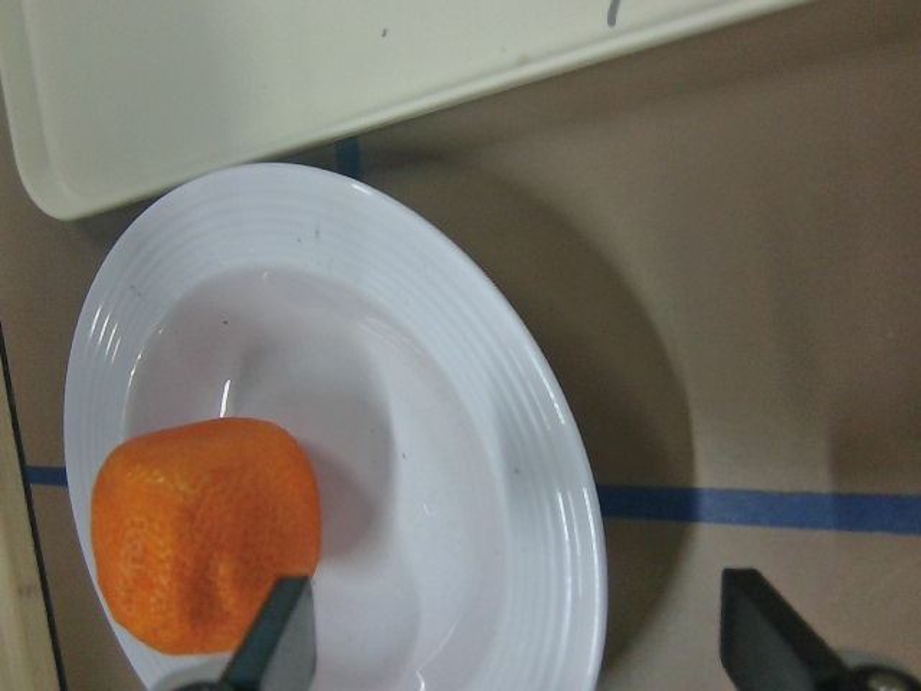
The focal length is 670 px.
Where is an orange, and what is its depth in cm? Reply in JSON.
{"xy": [206, 507], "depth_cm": 18.8}
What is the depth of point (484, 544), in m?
0.200
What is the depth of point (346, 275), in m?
0.197
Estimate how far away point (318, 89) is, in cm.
22.3
